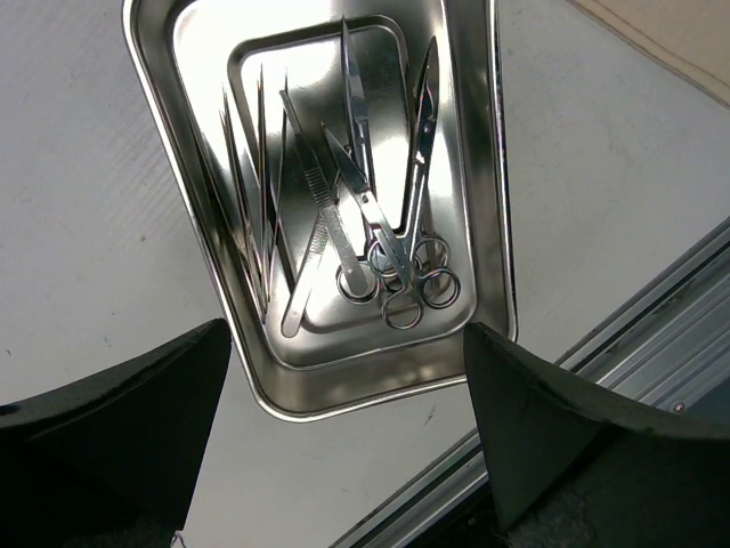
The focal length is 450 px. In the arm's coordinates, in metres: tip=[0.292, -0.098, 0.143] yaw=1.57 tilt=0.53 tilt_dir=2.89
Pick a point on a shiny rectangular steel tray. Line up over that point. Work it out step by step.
Shiny rectangular steel tray: pixel (199, 48)
Spot straight below the gripper: (325, 231)
Gap right in the picture ≈ -0.061 m
Gap up in the picture ≈ 0.096 m
Picture right, in the arm's axes = (cos(yaw), sin(yaw)) = (cos(1.57), sin(1.57)) = (0.001, 1.000)
Picture up, in the arm's axes = (-sin(yaw), cos(yaw)) = (-1.000, 0.001)
Move = gap right × picture right + gap up × picture up = -0.061 × (0.001, 1.000) + 0.096 × (-1.000, 0.001) = (-0.096, -0.061) m
Target = tip + move = (0.292, -0.098) + (-0.096, -0.061) = (0.196, -0.159) m
Length of the move = √((-0.096)² + (-0.061)²) = 0.114 m
Lined up to begin with (within 0.02 m)? 0.114 ≥ 0.02, so no
